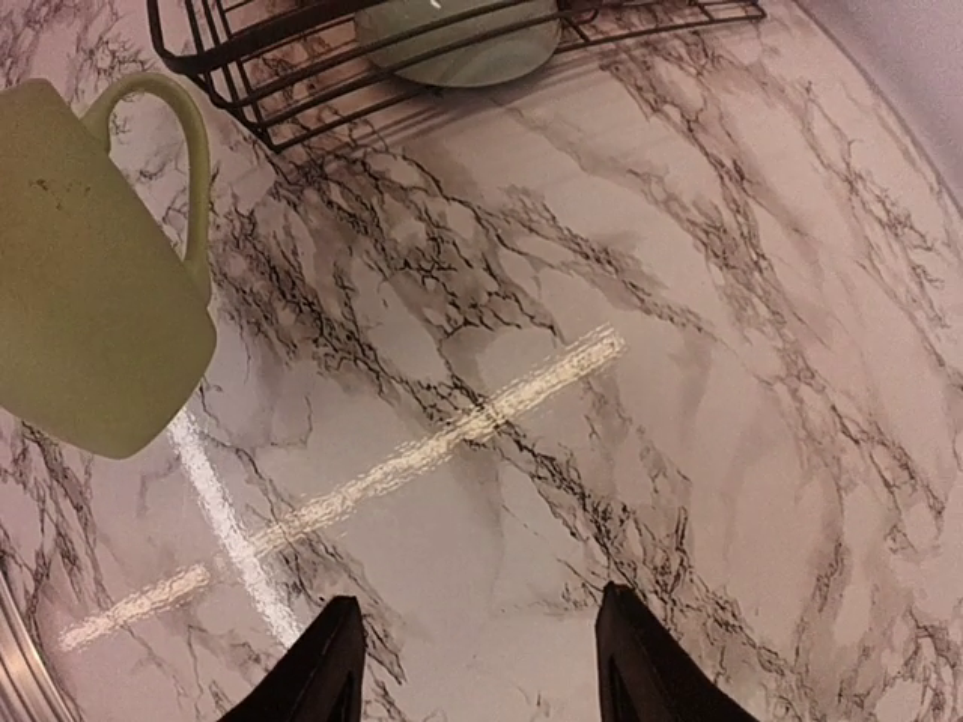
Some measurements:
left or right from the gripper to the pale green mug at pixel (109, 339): Left.
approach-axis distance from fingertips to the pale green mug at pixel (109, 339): 42 mm.
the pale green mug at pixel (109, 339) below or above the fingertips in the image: Above.
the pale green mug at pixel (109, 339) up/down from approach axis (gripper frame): 41 mm up.
